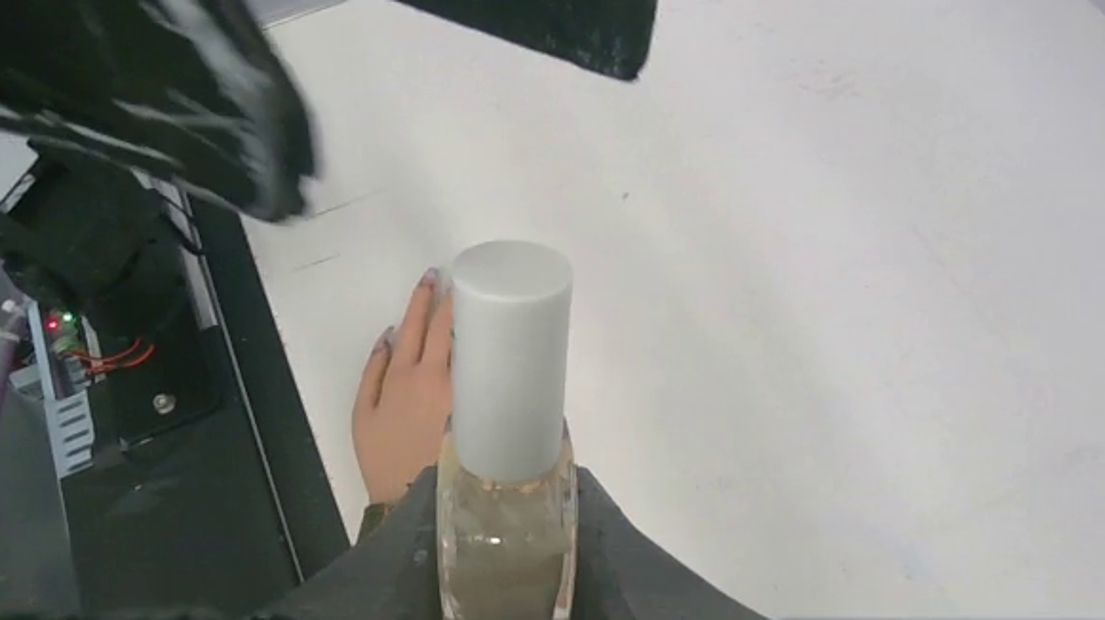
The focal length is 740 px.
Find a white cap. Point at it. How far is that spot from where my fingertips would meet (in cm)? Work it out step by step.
Where the fingertips would meet: pixel (508, 482), depth ≈ 14.9 cm
White cap: pixel (510, 358), depth ≈ 9.9 cm
Forward = object depth - fingertip depth = 9.9 - 14.9 = -5.0 cm
Right of the fingertips ≈ 0.1 cm
Down from the fingertips ≈ -2.2 cm
Total distance = √(forward² + right² + down²) = √((-5.0)² + 0.1² + (-2.2)²) = 5.5 cm
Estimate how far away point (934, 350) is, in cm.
49.0
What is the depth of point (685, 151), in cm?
56.6
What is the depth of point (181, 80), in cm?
7.9
